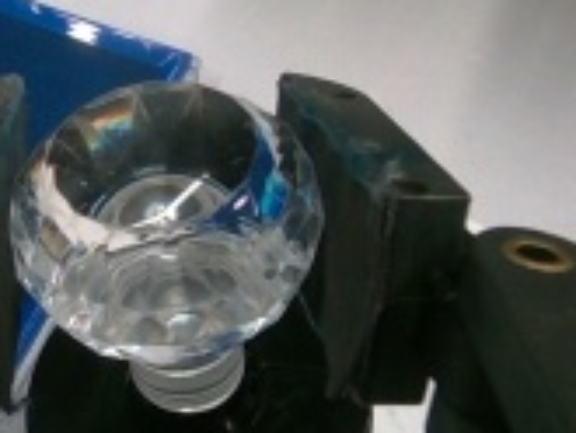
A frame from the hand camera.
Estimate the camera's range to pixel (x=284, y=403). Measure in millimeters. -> 114 millimeters
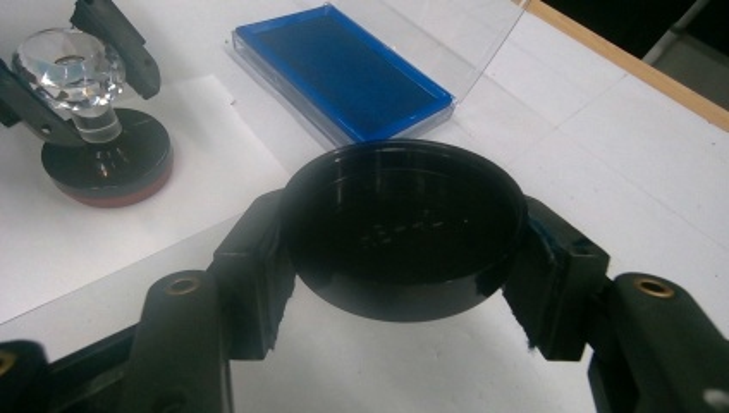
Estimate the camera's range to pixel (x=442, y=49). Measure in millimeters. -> 317 millimeters
